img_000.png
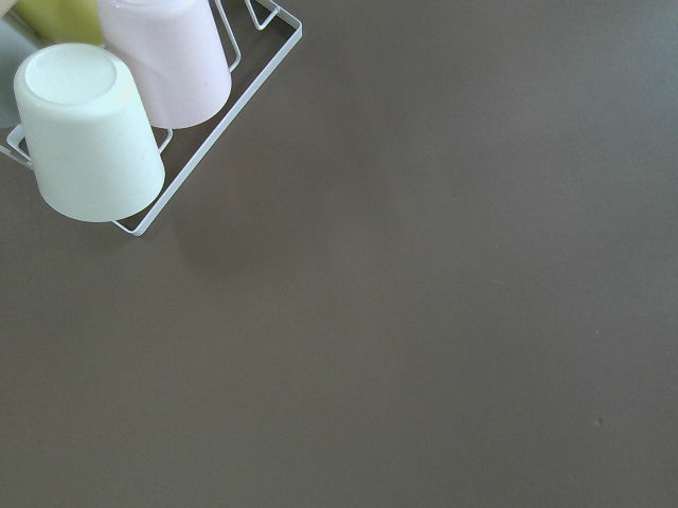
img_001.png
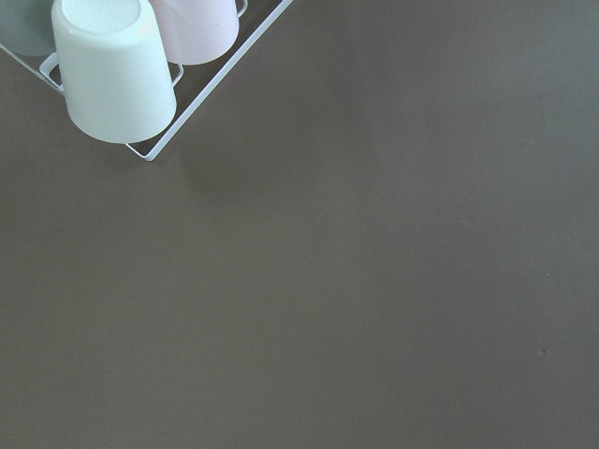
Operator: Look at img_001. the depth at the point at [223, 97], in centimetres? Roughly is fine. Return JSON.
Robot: {"answer_cm": 41}
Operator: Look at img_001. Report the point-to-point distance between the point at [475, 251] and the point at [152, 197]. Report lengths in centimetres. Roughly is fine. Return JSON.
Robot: {"answer_cm": 31}
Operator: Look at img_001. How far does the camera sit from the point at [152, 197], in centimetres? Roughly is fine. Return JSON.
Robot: {"answer_cm": 40}
